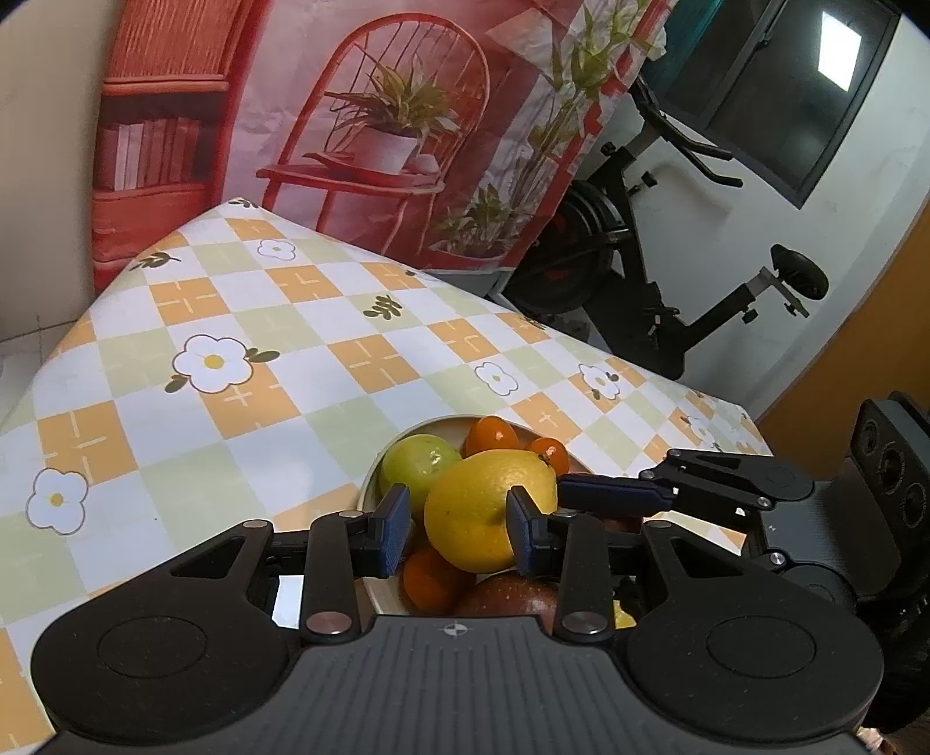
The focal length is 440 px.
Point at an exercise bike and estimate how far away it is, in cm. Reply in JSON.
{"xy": [567, 271], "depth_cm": 138.9}
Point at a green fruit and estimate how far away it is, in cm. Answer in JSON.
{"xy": [414, 462], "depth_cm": 22.0}
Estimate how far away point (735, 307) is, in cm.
106.6
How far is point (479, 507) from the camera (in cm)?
16.8
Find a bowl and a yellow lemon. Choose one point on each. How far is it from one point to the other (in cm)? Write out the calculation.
Bowl: pixel (382, 599), depth ≈ 17.2 cm
Yellow lemon: pixel (463, 512), depth ≈ 17.0 cm
Difference in the image plane ≈ 5.4 cm
Depth difference = 17.2 − 17.0 = 0.2 cm
Total distance = √(difference in the image plane² + depth difference²) = √(5.4² + 0.2²) = 5.4 cm
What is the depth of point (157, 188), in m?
0.466
